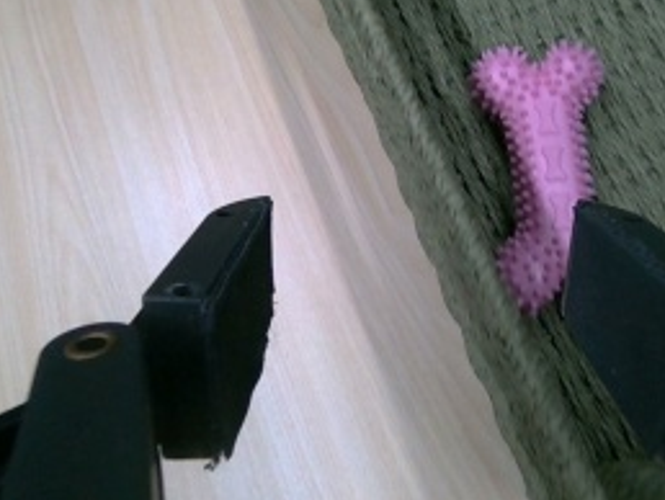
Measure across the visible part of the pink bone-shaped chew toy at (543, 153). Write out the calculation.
Real size ≈ 10.0 cm
Edge pixels: (536, 62), (555, 293)
Size in pixels = sqrt((555 - 536)^2 + (293 - 62)^2) = 232 px
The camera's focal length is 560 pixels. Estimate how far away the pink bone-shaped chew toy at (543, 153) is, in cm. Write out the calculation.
Distance = focal length * real size / size in pixels = 560 * 10.0 / 232 = 24.1 cm
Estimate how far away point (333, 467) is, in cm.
24.3
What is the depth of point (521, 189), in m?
0.237
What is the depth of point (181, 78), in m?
0.309
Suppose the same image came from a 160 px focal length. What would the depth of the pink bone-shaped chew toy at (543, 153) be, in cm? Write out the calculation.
Distance = focal length * real size / size in pixels = 160 * 10.0 / 232 = 6.9 cm
